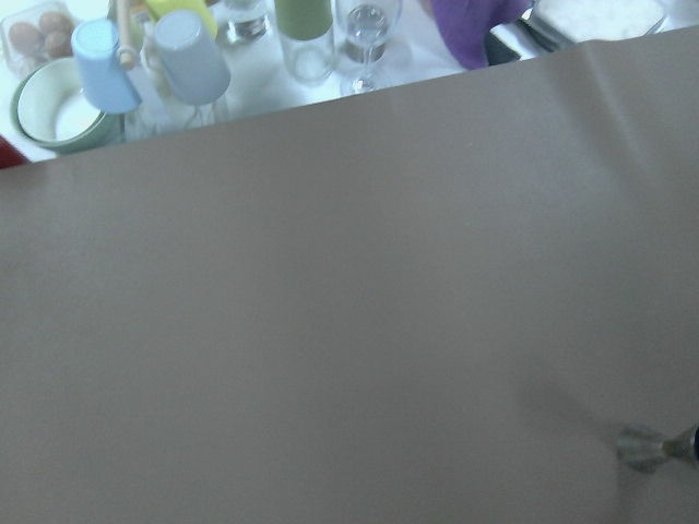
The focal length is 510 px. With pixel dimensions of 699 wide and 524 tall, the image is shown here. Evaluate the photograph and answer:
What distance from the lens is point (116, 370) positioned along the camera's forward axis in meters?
0.50

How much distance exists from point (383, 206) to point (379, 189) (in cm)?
2.1

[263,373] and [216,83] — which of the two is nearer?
[263,373]

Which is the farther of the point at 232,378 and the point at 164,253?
the point at 164,253

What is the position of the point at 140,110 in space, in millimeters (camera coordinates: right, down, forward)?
(-269, -198, 652)

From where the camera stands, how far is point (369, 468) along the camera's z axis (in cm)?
46.5

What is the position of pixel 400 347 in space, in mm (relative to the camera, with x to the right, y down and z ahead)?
(49, 81, 499)

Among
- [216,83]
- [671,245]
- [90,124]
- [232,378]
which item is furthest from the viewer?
[90,124]

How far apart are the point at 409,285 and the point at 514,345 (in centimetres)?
11.9

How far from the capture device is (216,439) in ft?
1.56

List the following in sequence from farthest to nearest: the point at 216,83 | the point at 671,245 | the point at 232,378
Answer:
1. the point at 216,83
2. the point at 671,245
3. the point at 232,378

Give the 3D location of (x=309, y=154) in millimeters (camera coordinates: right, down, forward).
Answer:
(-45, -124, 570)

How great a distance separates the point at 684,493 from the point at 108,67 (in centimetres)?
70.8

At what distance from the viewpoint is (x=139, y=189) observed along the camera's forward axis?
1.836ft

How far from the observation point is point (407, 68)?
72.8 cm

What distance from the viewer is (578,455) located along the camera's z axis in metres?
0.46

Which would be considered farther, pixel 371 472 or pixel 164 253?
pixel 164 253

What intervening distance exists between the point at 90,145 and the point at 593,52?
637mm

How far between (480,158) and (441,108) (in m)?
0.08

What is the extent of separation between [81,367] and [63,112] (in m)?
0.38

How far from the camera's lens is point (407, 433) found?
474 mm

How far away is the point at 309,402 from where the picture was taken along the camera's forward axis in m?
0.48

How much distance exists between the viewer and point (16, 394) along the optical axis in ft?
1.61
